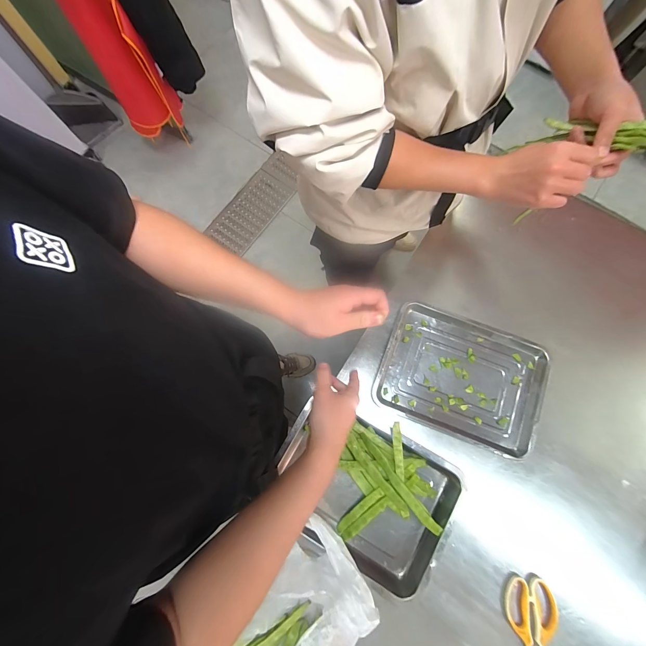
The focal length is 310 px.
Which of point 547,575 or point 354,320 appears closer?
point 354,320

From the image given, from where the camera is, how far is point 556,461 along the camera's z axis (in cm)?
65.0

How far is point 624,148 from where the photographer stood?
41.3 cm

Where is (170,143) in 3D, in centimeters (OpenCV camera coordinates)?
(-89.0, -104.8, 179.7)

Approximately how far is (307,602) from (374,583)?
137mm

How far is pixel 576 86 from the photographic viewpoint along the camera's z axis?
1.477 feet

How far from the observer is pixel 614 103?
0.41 meters

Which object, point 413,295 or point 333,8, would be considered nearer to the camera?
point 333,8

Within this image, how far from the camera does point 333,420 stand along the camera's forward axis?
1.362 feet

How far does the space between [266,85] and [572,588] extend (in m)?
0.99

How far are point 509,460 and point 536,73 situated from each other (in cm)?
248.1

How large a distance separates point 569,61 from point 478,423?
0.64m

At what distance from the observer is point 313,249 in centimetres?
162.1

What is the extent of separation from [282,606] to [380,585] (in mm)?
192

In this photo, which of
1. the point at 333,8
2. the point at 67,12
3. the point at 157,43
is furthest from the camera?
the point at 157,43

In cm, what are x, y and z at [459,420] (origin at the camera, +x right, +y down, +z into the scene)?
(29.5, 21.1, 66.6)

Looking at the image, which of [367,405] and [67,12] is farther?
[67,12]

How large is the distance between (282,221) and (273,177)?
299 mm

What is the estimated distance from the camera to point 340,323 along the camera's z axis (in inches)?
15.62

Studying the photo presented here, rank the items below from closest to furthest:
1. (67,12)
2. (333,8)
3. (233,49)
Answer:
(333,8)
(67,12)
(233,49)

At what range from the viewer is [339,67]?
341mm

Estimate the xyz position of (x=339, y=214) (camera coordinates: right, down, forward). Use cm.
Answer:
(3.5, -22.4, 63.5)

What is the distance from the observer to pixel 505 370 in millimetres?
692
